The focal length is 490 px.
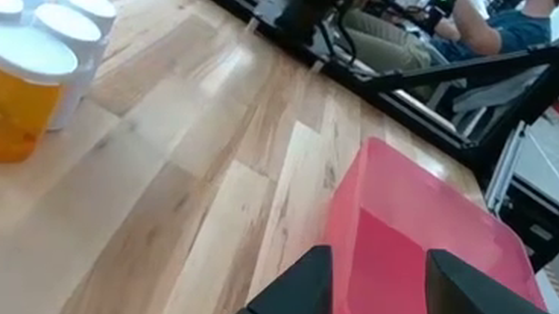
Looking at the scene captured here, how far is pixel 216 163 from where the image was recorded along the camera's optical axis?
16.47 inches

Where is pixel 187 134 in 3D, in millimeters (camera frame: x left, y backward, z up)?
(76, -432, 19)

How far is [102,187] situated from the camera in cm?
33.1

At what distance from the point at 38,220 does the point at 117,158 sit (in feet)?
0.28

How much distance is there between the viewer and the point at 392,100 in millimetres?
774

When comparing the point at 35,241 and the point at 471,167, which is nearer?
the point at 35,241

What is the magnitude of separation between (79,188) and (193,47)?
0.29 metres

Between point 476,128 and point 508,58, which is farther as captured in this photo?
point 476,128

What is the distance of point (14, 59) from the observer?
10.64 inches

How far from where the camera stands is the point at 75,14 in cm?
33.1

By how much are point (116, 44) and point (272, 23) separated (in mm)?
300

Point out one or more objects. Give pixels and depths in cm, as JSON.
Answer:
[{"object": "orange-bodied bottle", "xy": [8, 93], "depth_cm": 27.7}]

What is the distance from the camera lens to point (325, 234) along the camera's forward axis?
16.17 inches

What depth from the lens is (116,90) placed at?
0.43m

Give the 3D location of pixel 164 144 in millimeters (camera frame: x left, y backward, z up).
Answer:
(88, -403, 9)

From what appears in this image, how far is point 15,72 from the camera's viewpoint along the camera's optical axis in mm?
270

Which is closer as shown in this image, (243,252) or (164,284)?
(164,284)

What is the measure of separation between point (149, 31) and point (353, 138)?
263mm
